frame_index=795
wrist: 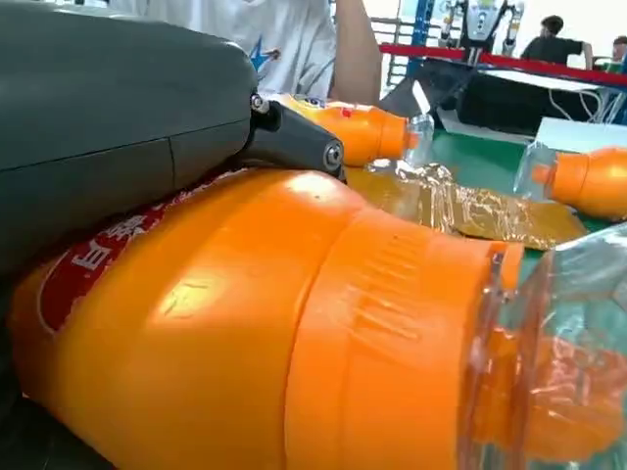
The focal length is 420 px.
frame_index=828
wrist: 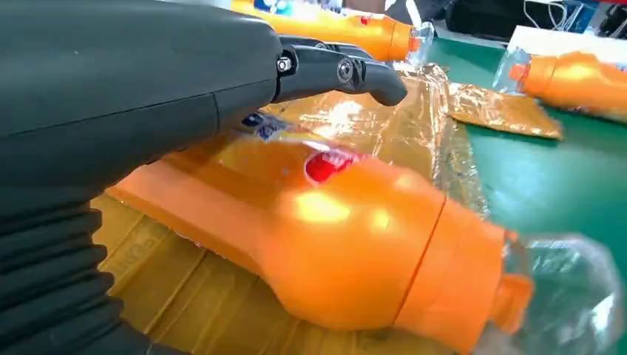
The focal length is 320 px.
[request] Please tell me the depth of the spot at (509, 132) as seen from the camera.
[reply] 0.342 meters.
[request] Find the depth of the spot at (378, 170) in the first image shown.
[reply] 0.504 meters.
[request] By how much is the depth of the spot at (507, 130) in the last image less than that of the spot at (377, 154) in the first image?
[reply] 0.159 meters.
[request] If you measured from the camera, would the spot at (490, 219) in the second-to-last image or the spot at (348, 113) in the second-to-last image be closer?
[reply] The spot at (490, 219) in the second-to-last image.
